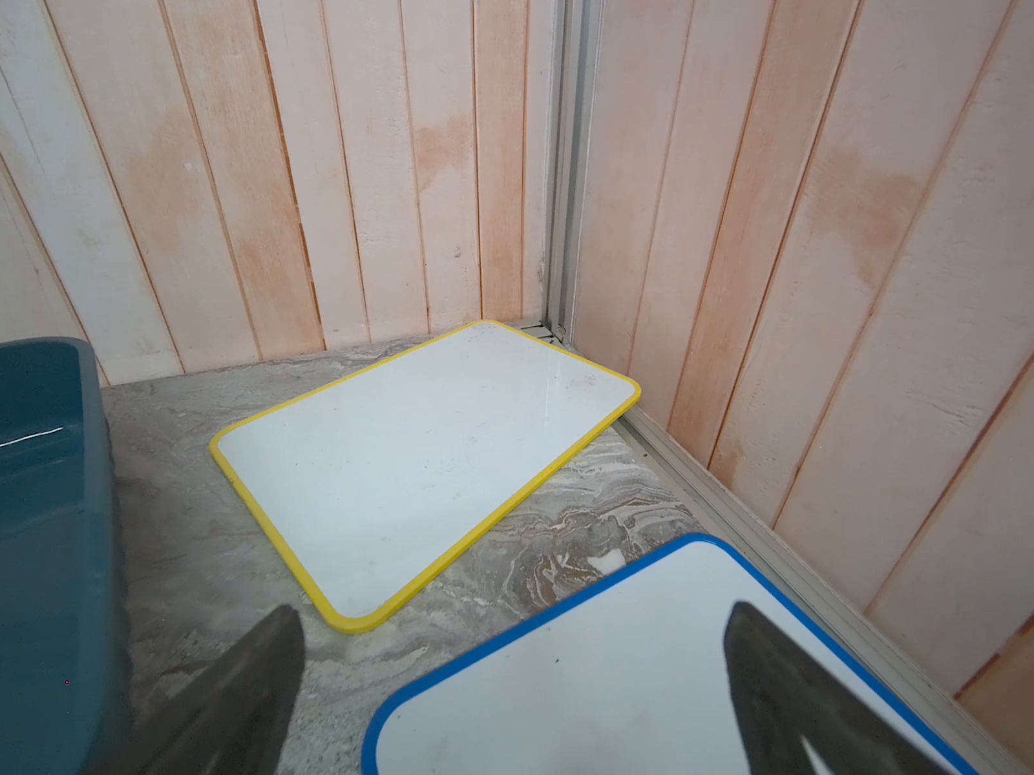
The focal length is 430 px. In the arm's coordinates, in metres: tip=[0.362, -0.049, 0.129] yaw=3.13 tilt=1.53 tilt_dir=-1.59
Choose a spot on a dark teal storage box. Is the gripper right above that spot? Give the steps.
Dark teal storage box: pixel (26, 668)
Spot straight below the gripper: below the picture
Offset right in the picture: about -0.230 m
Offset up in the picture: about 0.056 m
Picture right, in the arm's axes = (cos(yaw), sin(yaw)) = (cos(3.13), sin(3.13)) = (-1.000, 0.012)
Picture up, in the arm's axes = (-sin(yaw), cos(yaw)) = (-0.012, -1.000)
Move = offset right * picture right + offset up * picture up = -0.230 * (-1.000, 0.012) + 0.056 * (-0.012, -1.000) = (0.229, -0.059) m
Target = tip + move = (0.362, -0.049) + (0.229, -0.059) = (0.591, -0.108) m
Distance to move = sqrt(0.229^2 + (-0.059)^2) = 0.236 m
Lined up (within 0.02 m)? 0.236 >= 0.02, so no
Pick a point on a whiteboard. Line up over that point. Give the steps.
Whiteboard: pixel (375, 472)
Spot straight below the gripper: below the picture
Offset right in the picture: about -0.105 m
Offset up in the picture: about 0.187 m
Picture right, in the arm's axes = (cos(yaw), sin(yaw)) = (cos(3.13), sin(3.13)) = (-1.000, 0.012)
Picture up, in the arm's axes = (-sin(yaw), cos(yaw)) = (-0.012, -1.000)
Move = offset right * picture right + offset up * picture up = -0.105 * (-1.000, 0.012) + 0.187 * (-0.012, -1.000) = (0.103, -0.188) m
Target = tip + move = (0.362, -0.049) + (0.103, -0.188) = (0.465, -0.237) m
Distance to move = sqrt(0.103^2 + (-0.188)^2) = 0.214 m
Already lined up (within 0.02 m)? 0.214 >= 0.02, so no
